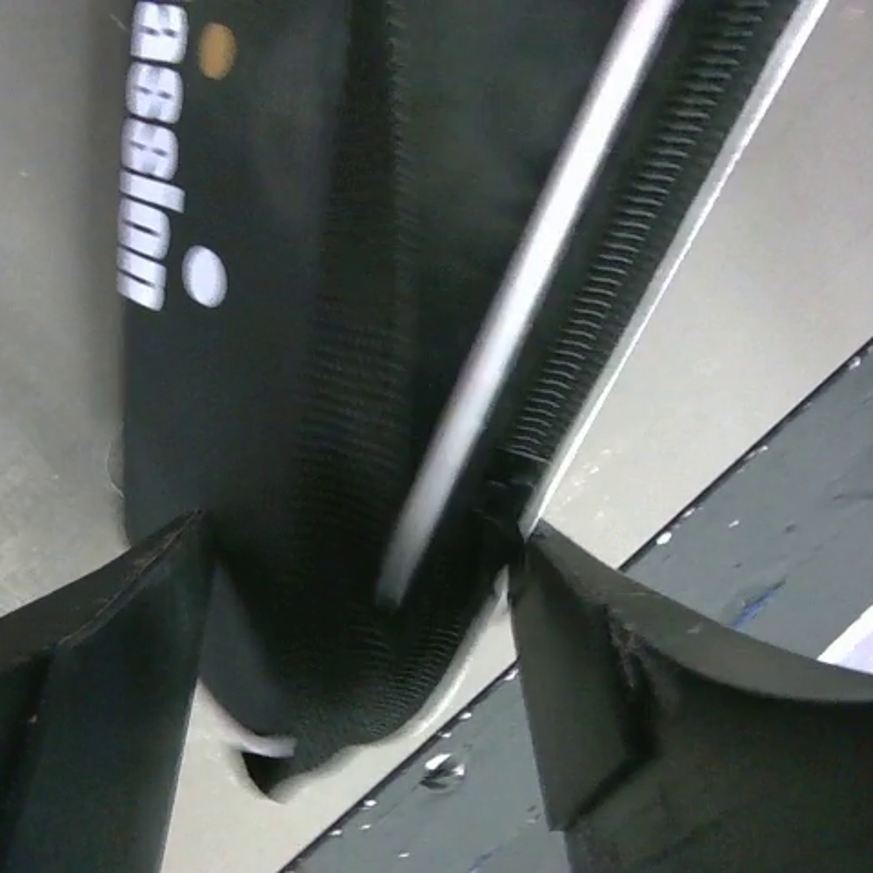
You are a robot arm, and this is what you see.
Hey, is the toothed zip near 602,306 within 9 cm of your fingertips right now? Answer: yes
